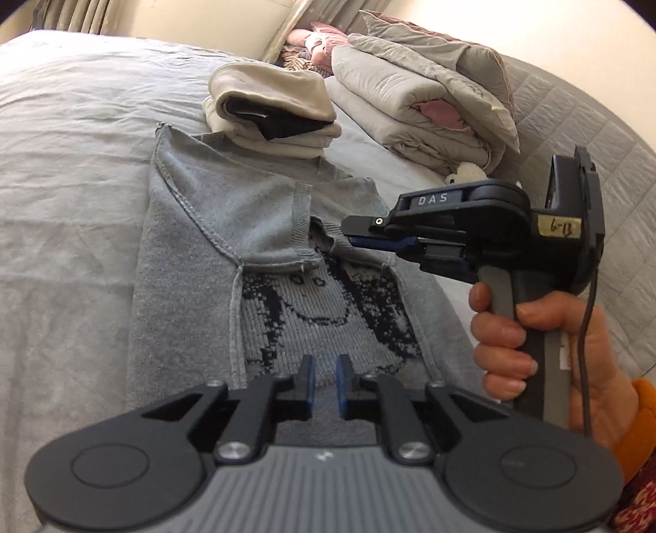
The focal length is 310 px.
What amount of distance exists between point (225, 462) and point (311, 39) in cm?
229.7

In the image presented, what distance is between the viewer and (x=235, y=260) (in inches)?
9.00

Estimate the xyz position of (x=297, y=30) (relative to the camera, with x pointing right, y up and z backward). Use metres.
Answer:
(-0.184, 1.868, -1.621)

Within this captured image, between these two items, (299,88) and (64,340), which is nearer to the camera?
(64,340)

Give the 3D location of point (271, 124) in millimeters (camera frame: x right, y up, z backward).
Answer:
(-69, 218, -363)

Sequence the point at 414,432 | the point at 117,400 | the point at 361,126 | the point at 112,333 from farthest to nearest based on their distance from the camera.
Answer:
the point at 361,126
the point at 112,333
the point at 117,400
the point at 414,432

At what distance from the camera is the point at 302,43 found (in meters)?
1.63

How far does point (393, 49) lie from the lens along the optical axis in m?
0.77

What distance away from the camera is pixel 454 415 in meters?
0.07

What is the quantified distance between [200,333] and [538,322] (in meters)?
0.21

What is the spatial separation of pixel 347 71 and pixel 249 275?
1.04 metres

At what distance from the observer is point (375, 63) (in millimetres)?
795

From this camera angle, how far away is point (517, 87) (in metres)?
0.71

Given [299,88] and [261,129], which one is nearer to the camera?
[261,129]

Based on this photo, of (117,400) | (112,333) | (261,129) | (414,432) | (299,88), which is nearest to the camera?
(414,432)

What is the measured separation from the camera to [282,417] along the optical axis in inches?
3.75

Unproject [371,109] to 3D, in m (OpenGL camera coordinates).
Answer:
(0.152, 0.565, -0.839)

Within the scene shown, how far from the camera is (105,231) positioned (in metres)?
0.22

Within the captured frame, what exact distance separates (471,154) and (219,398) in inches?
37.88

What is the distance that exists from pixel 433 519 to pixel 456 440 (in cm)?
2.9

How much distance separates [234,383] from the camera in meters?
0.17

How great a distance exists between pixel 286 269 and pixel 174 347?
0.11m
